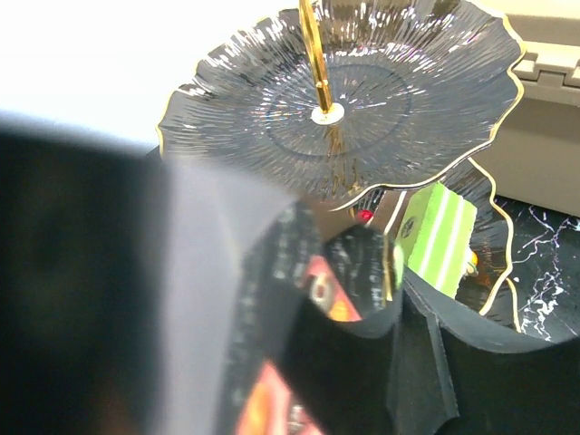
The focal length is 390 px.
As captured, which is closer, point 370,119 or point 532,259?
point 370,119

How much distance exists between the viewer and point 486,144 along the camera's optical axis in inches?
5.19

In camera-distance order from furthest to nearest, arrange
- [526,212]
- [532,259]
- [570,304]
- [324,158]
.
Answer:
[526,212]
[532,259]
[570,304]
[324,158]

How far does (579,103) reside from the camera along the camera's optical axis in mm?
270

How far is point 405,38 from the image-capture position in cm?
19.1

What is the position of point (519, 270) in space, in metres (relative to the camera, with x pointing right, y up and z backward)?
(0.224, -0.052, -0.361)

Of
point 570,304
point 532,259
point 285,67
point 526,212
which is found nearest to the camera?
point 285,67

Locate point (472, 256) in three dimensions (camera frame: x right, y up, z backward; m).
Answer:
(0.110, -0.024, -0.226)

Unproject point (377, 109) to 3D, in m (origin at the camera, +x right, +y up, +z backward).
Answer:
(0.041, 0.051, -0.181)

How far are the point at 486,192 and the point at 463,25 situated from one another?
11.6 cm

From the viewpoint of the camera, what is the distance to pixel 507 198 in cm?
41.6

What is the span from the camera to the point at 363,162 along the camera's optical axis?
15.7cm

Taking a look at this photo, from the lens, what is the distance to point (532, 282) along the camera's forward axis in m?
0.35

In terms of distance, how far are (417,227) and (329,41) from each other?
0.372ft

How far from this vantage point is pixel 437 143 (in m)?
0.15

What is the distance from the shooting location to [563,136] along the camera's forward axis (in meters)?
0.32

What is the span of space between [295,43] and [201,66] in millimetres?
53

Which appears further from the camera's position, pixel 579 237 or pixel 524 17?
pixel 579 237

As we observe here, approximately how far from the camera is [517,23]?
27.7 cm

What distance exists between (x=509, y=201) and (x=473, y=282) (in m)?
0.24

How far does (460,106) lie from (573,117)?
0.22 m

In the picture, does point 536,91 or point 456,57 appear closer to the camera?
point 456,57

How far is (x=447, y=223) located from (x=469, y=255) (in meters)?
0.02
